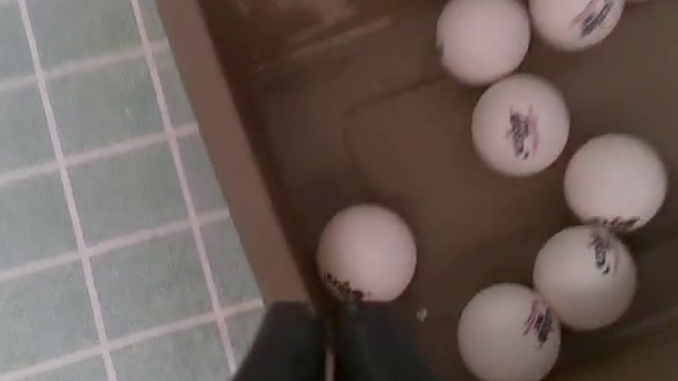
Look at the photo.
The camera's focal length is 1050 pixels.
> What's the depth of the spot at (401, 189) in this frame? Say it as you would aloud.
Forty-six centimetres
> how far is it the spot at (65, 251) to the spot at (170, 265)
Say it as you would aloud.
Four centimetres
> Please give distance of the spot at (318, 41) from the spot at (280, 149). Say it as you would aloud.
Five centimetres
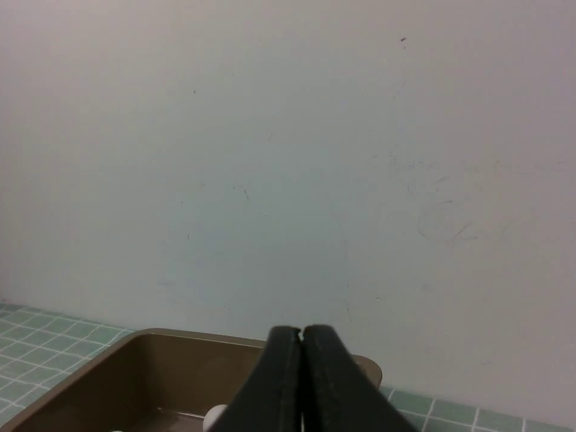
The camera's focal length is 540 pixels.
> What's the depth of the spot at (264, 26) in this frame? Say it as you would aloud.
Sixty-one centimetres
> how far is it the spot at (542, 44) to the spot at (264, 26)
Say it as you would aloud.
Twenty-eight centimetres
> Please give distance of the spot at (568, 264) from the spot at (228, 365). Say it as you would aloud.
Thirty-seven centimetres
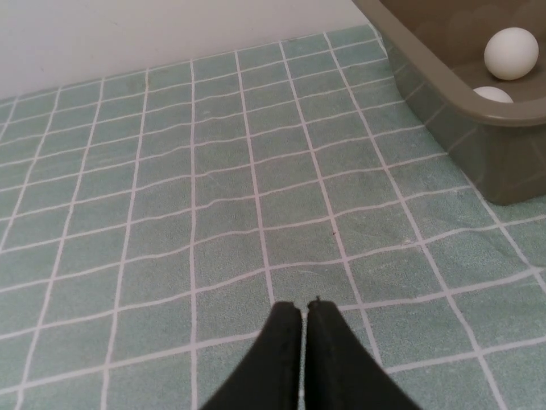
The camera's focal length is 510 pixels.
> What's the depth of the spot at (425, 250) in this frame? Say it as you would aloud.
Thirty centimetres
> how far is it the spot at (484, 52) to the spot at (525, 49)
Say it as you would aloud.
Four centimetres
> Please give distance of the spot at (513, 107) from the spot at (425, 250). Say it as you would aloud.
Ten centimetres
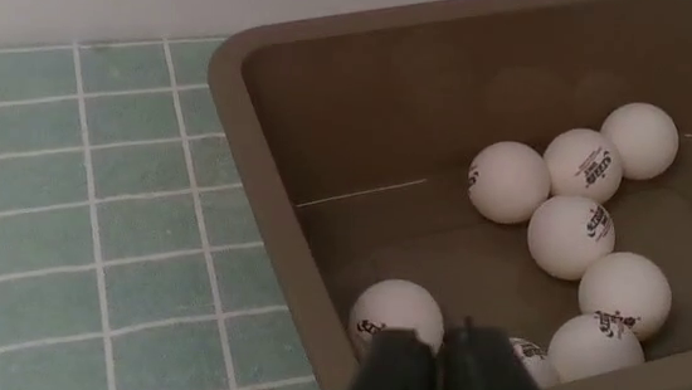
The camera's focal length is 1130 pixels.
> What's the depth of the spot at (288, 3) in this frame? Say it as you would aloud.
Sixty-four centimetres
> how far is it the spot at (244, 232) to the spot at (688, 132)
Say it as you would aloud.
Twenty-five centimetres
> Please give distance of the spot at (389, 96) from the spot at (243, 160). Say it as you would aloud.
Twelve centimetres
